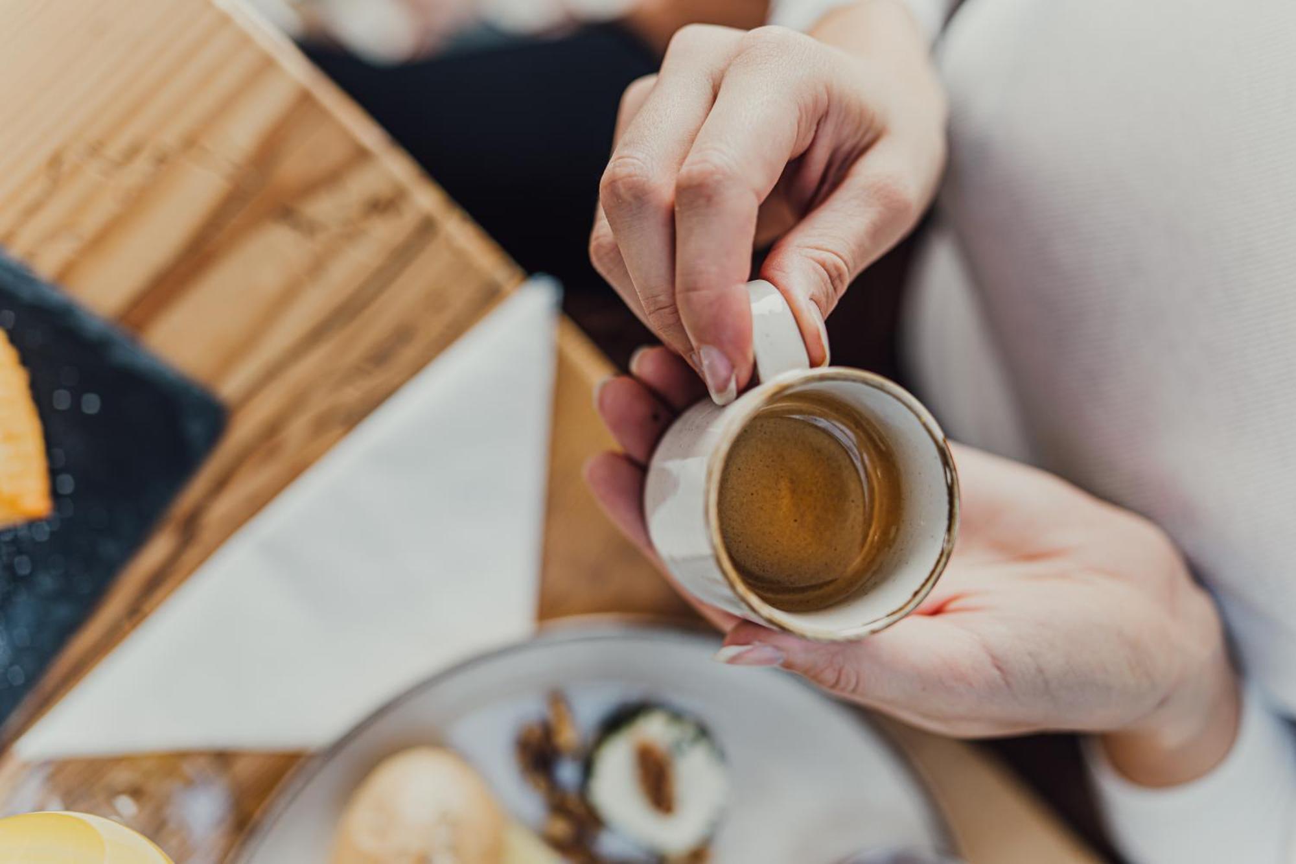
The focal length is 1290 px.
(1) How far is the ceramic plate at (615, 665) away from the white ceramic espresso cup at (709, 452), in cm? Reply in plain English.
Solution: Approximately 18.3cm.
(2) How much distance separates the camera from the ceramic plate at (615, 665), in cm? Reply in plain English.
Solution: It's about 45.4cm away.
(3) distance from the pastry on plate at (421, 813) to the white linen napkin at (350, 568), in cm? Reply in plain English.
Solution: Best guess: 8.5cm.
